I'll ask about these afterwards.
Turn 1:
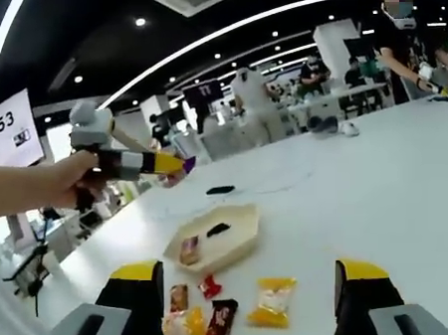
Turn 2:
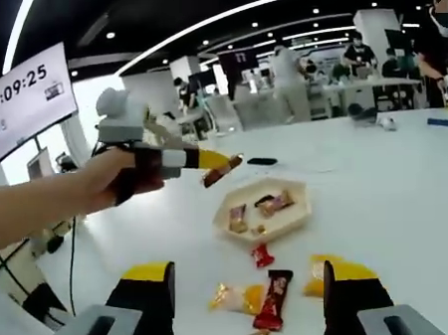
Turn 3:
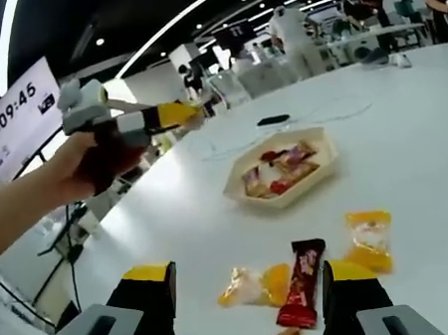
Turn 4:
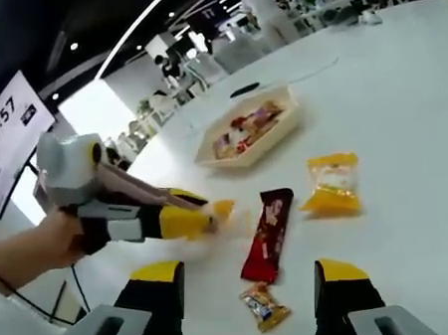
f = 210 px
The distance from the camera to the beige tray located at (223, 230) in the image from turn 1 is 0.44 metres.
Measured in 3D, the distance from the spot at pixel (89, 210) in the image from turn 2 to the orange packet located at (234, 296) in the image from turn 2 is 0.23 metres.
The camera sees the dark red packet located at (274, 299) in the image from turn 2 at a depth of 0.23 metres.
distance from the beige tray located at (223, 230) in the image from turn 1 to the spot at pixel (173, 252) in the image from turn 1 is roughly 0.12 metres
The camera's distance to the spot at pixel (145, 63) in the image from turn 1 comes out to 4.01 metres.
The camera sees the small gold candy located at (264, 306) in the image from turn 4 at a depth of 0.13 metres.
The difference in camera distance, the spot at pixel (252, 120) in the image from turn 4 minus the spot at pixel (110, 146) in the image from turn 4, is -2.16 metres.
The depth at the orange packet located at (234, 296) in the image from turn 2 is 0.25 metres.
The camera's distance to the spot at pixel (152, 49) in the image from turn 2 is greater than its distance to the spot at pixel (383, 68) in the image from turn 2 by 1.26 metres.
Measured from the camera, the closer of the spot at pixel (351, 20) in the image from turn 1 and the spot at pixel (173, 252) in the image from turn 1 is the spot at pixel (173, 252) in the image from turn 1.
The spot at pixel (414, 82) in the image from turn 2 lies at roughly 1.85 metres from the camera.
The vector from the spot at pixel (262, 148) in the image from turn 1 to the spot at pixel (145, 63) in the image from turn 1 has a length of 4.15 metres.
